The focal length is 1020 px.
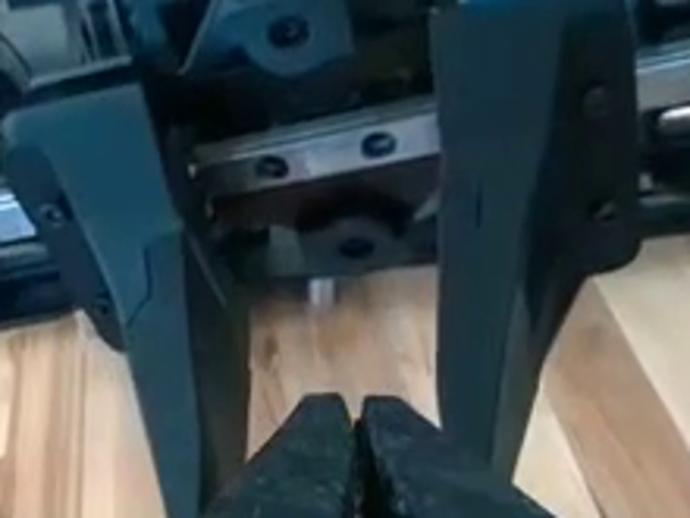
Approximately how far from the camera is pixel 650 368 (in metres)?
0.433

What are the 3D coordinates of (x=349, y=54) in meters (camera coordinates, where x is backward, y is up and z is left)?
(-0.177, 0.035, 0.000)

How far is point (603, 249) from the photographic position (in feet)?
0.599

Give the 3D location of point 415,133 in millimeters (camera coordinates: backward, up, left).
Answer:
(-185, 23, -12)

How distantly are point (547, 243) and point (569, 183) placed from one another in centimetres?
1.5

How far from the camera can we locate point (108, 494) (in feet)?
1.255

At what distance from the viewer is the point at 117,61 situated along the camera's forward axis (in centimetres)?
17.8

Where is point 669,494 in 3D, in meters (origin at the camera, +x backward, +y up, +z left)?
(-0.382, -0.087, -0.118)

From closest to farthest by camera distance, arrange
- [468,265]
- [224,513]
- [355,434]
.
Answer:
[224,513]
[355,434]
[468,265]

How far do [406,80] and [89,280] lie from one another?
0.068m

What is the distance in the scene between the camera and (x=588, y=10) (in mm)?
154

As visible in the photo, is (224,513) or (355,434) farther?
(355,434)

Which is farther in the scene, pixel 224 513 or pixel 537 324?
pixel 537 324

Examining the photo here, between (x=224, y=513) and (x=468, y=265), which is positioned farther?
(x=468, y=265)

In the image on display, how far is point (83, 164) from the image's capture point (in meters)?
0.164

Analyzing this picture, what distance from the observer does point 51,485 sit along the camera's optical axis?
0.385 metres

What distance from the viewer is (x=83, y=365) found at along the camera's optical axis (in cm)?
43.8

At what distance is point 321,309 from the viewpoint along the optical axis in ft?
1.531

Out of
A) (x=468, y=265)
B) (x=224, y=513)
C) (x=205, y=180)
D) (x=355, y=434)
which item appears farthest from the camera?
(x=205, y=180)

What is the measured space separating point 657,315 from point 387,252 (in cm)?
28.6

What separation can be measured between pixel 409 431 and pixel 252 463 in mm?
17
